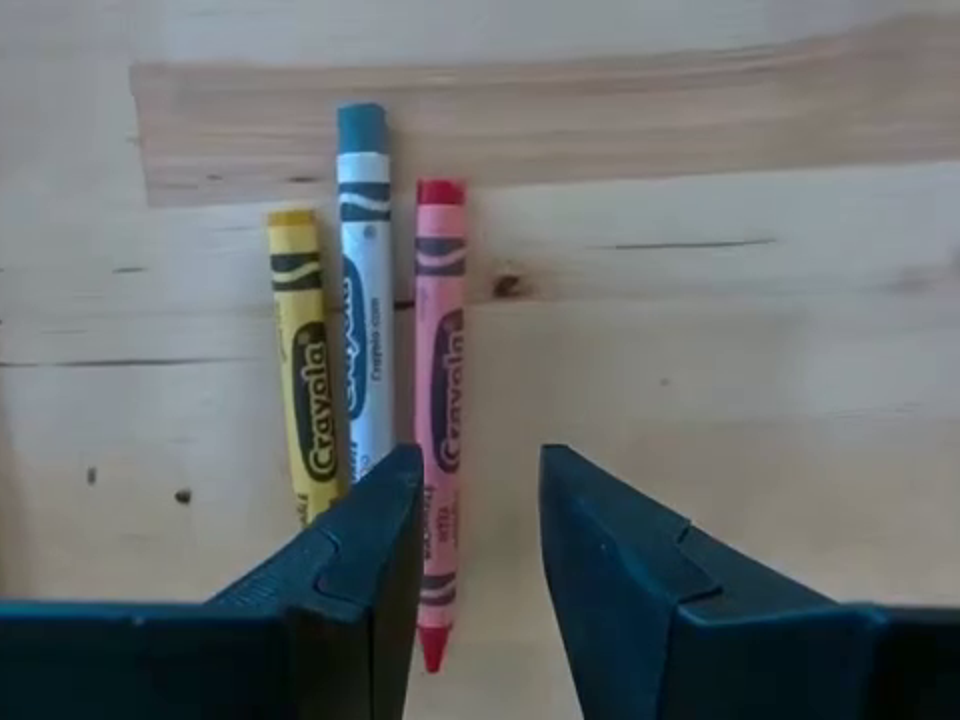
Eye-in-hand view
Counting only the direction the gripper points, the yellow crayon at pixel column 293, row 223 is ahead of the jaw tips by 0.015 m.
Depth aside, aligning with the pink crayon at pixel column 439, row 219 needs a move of 0.008 m to the left and 0.041 m up.
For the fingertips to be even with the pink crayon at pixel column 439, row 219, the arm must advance 0.013 m.
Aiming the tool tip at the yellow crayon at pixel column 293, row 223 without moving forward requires 0.033 m to the left and 0.041 m up.
